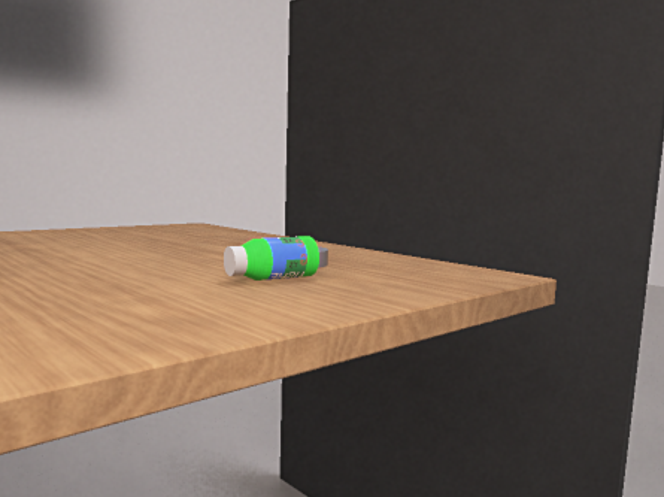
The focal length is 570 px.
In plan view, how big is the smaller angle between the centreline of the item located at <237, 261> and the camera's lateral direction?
34°

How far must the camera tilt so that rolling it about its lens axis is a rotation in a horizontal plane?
83°

